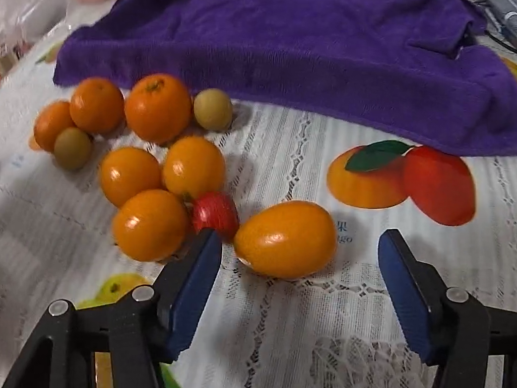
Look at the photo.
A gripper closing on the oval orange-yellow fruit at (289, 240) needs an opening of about 4 centimeters.
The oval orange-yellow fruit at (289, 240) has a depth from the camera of 11 centimeters.
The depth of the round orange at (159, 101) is 16 centimeters.
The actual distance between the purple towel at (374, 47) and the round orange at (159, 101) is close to 17 centimeters.
